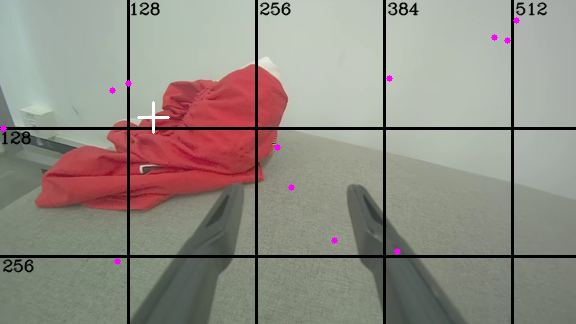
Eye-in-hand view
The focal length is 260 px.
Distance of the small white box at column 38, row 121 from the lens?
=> The camera is 80 centimeters from the small white box at column 38, row 121.
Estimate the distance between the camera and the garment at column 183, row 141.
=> I'd estimate 29 centimeters.
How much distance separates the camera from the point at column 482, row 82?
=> Roughly 59 centimeters.
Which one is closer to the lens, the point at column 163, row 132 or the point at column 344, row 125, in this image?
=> The closer one is the point at column 163, row 132.
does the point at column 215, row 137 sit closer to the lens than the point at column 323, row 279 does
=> No
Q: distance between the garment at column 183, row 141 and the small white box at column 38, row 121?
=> About 86 centimeters, straight-line.
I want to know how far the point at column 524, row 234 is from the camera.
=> Maybe 31 centimeters.
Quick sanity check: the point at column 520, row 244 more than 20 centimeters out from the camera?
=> Yes
